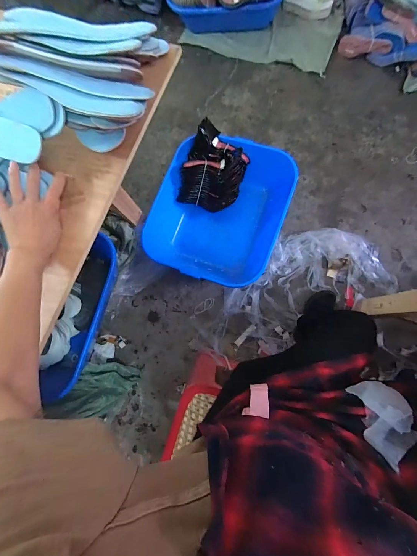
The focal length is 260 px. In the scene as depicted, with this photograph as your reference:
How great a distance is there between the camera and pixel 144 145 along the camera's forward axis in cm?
128.9

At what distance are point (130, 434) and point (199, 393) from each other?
643 mm

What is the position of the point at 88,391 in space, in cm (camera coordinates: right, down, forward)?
(-47.5, 45.1, 100.5)

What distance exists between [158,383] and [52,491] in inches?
37.61

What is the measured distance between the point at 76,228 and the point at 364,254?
3.476 feet

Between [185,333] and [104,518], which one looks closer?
[104,518]

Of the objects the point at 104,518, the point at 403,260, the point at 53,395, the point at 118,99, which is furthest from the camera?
the point at 403,260

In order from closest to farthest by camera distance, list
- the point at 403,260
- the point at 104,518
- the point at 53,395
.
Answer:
the point at 104,518
the point at 53,395
the point at 403,260

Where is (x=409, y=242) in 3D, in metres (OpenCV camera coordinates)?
(0.854, -0.151, 1.100)

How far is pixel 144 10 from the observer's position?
4.599 feet

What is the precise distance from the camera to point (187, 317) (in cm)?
111.3

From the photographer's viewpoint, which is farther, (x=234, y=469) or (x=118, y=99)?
(x=118, y=99)

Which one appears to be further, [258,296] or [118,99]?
[258,296]

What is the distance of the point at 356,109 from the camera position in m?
1.324

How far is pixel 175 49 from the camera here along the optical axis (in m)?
0.527

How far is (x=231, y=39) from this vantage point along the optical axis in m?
1.374

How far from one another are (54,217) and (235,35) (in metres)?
1.575

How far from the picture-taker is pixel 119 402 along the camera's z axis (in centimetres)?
107.4

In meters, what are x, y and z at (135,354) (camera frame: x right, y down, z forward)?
(-0.316, 0.330, 1.104)

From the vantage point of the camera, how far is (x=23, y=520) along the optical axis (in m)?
0.150

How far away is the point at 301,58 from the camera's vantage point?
1283 mm

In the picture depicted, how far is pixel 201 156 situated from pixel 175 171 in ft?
0.421

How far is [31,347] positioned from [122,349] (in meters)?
0.831
